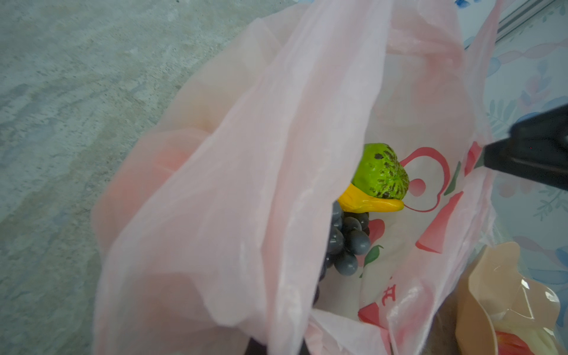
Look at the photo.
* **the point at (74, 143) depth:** 0.136 m.
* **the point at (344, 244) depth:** 0.159 m.
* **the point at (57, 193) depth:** 0.123 m.
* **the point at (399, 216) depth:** 0.206 m.
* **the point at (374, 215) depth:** 0.205 m.
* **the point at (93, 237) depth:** 0.124 m.
